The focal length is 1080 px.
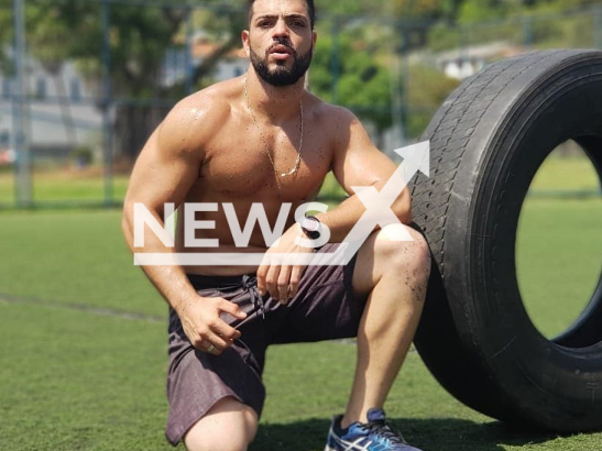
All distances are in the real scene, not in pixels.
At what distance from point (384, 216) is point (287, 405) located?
4.15 feet

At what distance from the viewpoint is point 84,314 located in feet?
21.3

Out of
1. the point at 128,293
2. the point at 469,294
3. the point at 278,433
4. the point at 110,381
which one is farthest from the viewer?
the point at 128,293

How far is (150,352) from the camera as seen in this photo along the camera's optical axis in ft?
17.3

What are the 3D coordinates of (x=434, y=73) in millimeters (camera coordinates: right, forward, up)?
(2695, 21858, 3086)

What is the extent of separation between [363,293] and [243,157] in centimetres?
54

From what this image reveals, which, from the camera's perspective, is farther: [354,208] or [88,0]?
[88,0]

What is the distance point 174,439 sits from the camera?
3120 mm

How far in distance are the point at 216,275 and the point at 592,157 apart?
1.38 metres

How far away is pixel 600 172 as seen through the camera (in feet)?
12.5

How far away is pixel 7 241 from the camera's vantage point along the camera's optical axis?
11463mm

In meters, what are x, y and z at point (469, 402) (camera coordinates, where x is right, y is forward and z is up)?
(0.51, 3.30, -0.54)

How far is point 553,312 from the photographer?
6191mm

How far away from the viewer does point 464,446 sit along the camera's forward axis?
10.8ft

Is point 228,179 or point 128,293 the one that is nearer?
point 228,179

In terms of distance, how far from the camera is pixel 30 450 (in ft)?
11.1

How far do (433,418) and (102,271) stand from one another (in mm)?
5361

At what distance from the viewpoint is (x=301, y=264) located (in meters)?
3.05

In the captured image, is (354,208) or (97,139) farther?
(97,139)

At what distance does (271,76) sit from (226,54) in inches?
556

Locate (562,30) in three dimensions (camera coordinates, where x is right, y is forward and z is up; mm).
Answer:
(5161, 21319, 3850)

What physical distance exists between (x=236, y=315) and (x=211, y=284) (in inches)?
16.3

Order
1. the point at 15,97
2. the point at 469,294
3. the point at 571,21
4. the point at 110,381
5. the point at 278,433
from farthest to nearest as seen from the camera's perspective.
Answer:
the point at 571,21
the point at 15,97
the point at 110,381
the point at 278,433
the point at 469,294
